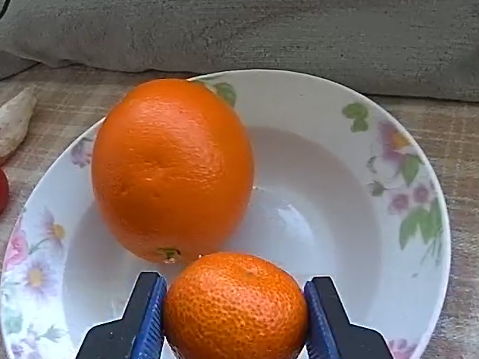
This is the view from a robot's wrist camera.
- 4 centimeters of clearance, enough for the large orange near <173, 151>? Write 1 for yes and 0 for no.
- 0
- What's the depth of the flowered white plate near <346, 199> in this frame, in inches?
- I'd say 7.4 inches.
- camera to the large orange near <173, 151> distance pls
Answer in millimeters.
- Close to 161 millimeters.
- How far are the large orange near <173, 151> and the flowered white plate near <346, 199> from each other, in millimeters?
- Around 74 millimeters.
